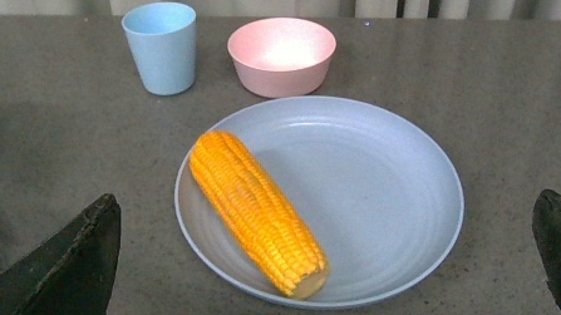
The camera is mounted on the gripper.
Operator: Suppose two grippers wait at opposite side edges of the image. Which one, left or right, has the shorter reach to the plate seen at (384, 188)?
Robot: Right
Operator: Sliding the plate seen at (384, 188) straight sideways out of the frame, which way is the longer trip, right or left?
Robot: Left
